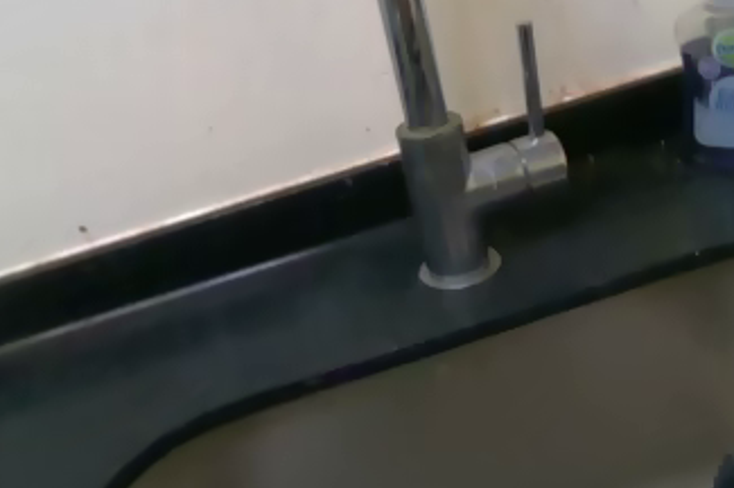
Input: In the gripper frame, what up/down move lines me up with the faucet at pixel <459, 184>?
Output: Down by 10.0 centimeters
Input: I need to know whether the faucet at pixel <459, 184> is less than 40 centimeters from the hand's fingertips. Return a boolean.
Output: True
